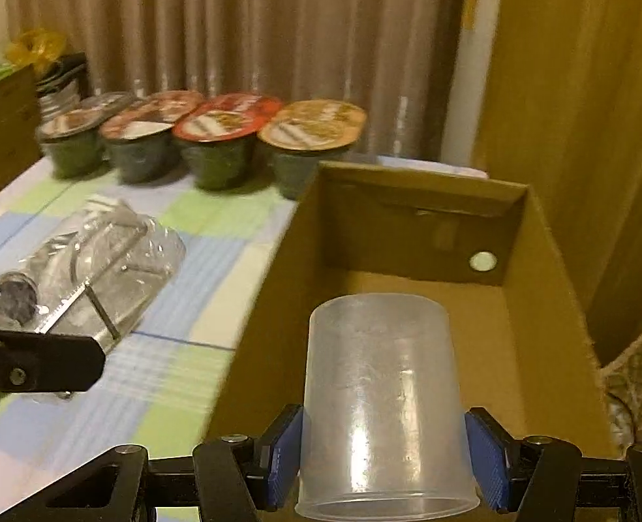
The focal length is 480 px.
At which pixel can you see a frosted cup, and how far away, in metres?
(382, 405), 0.123 metres

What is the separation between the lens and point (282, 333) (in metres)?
0.369

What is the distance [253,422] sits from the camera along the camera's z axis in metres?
0.294

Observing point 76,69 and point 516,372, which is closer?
point 516,372

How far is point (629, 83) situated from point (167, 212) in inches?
28.09

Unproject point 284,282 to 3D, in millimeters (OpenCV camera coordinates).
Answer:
(-28, 16, 373)

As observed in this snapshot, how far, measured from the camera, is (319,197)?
48.4 cm

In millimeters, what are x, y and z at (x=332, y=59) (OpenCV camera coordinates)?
(23, -669, 1529)

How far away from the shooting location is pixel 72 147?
27.29 inches

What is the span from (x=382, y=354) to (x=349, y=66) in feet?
5.045

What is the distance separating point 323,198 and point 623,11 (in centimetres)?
54.1

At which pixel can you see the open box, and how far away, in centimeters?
(551, 255), 35.3 centimeters

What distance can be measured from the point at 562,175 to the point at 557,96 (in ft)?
0.455

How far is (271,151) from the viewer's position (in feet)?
2.029

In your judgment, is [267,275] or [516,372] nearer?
[267,275]

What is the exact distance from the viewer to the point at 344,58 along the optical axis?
1.508m

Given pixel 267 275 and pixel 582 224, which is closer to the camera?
pixel 267 275

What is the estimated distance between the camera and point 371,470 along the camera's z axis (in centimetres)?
11.1

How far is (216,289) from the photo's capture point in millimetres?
516
